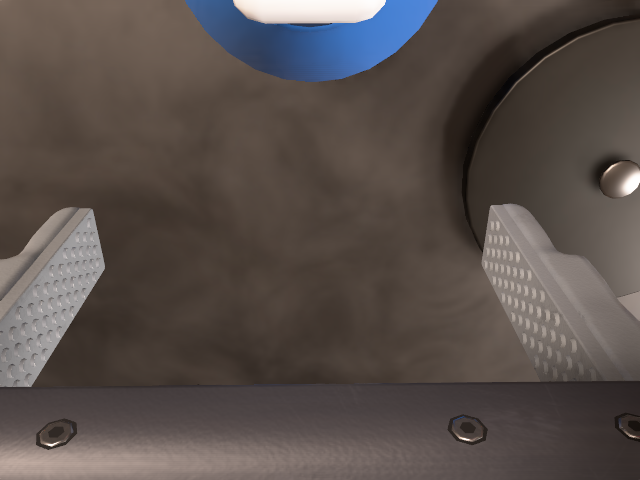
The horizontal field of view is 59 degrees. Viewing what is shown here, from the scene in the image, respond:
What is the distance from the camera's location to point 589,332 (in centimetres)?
10.8

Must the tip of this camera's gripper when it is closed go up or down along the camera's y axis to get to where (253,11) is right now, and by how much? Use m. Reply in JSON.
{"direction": "up", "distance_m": 0.038}

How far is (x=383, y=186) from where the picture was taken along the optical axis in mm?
274

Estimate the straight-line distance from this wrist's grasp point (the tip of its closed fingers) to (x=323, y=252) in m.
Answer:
0.129

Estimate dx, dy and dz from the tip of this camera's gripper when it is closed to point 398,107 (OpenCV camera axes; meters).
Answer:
(0.043, -0.059, 0.092)

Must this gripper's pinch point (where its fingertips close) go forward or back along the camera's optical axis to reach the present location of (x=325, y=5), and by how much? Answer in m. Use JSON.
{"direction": "back", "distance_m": 0.069}

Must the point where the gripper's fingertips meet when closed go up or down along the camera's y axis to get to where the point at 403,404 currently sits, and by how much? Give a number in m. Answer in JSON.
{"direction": "down", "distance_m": 0.022}

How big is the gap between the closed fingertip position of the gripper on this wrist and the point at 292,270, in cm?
13.4

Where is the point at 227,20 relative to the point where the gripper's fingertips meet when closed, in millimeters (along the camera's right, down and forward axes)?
(-14, -51, -29)

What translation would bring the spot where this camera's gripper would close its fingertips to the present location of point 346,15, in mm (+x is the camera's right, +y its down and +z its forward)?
(12, -37, -67)

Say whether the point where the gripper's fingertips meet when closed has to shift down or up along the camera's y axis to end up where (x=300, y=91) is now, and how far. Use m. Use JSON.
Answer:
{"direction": "up", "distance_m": 0.065}

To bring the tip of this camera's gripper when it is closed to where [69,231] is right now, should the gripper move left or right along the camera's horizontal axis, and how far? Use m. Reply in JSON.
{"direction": "left", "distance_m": 0.056}

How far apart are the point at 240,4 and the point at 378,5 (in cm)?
2.3

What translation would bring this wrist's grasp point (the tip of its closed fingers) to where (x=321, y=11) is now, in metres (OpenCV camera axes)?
(0.008, -0.038, -0.068)

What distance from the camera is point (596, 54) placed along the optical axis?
0.774 feet

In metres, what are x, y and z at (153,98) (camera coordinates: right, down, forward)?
(-0.075, -0.063, 0.253)

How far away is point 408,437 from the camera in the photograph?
0.069 m

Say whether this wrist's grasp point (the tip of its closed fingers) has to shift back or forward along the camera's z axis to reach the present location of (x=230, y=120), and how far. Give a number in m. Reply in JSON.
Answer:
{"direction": "forward", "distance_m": 0.095}
